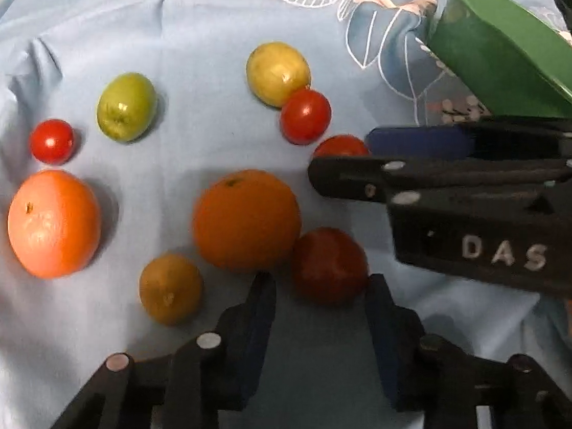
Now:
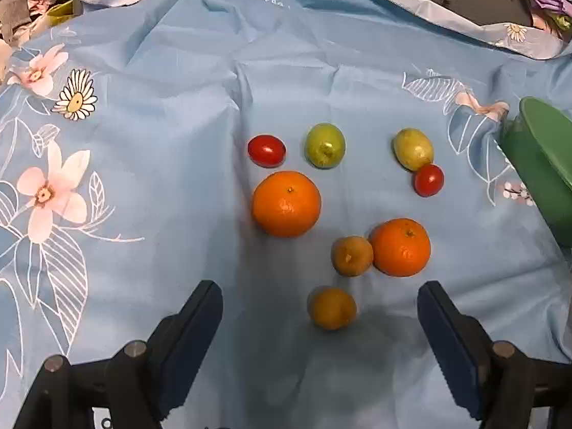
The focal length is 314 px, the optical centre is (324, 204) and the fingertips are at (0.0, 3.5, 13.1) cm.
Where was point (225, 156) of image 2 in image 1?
out of view
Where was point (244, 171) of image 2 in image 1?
[17, 184]
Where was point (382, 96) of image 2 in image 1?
[238, 16]
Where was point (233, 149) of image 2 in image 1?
out of view
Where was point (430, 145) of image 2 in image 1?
[300, 60]
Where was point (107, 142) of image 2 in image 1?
out of view
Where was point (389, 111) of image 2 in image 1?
[250, 32]
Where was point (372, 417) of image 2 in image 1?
out of view
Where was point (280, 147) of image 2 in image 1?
[66, 132]
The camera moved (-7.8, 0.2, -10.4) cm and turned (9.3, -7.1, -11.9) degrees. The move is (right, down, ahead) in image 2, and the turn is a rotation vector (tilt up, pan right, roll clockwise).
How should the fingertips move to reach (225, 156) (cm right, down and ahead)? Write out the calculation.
Same point in image 1: out of view, so can't triangulate
Estimated depth ≈ 20.9 cm
Right of the camera ≈ -6.9 cm
Down from the camera ≈ -3.3 cm
From the fingertips = (right, down, depth) - fingertips = (-6.9, -3.3, 20.9) - (0.0, 3.5, 13.1) = (-6.9, -6.8, 7.8) cm
Between the fingers? no
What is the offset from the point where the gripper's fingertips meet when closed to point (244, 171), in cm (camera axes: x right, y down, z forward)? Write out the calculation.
Same point in image 1: (17, 184)
Lens distortion: too large to triangulate
Estimated depth ≈ 22.5 cm
Right of the camera ≈ -5.9 cm
Down from the camera ≈ -2.4 cm
From the fingertips = (right, down, depth) - fingertips = (-5.9, -2.4, 22.5) - (0.0, 3.5, 13.1) = (-5.9, -5.9, 9.4) cm
Between the fingers? no
